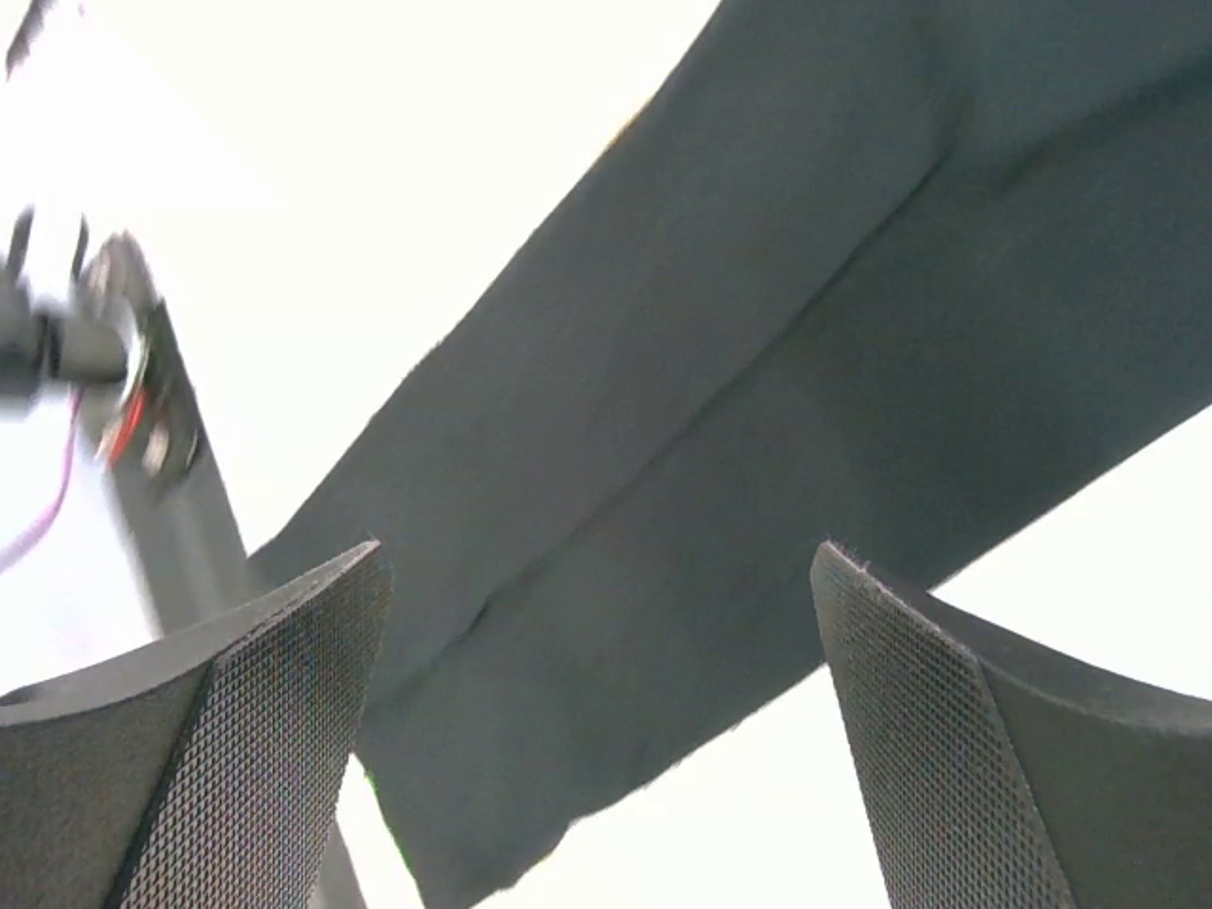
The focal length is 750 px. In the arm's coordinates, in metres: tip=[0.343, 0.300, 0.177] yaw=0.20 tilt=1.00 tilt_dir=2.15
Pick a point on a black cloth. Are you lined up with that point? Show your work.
Black cloth: at (758, 379)
Where the gripper would land if lowered vertically: (813, 521)
Error right in the picture ≈ -0.022 m
Error up in the picture ≈ 0.058 m
Picture right, in the arm's axes = (cos(yaw), sin(yaw)) = (cos(0.20), sin(0.20)) = (0.980, 0.199)
Picture up, in the arm's axes = (-sin(yaw), cos(yaw)) = (-0.199, 0.980)
Move = error right × picture right + error up × picture up = -0.022 × (0.980, 0.199) + 0.058 × (-0.199, 0.980) = (-0.033, 0.052) m
Goal = tip + move = (0.343, 0.300) + (-0.033, 0.052) = (0.310, 0.352) m
Distance to move = √((-0.033)² + 0.052²) = 0.062 m
Lined up (within 0.02 m)? 0.062 ≥ 0.02, so no
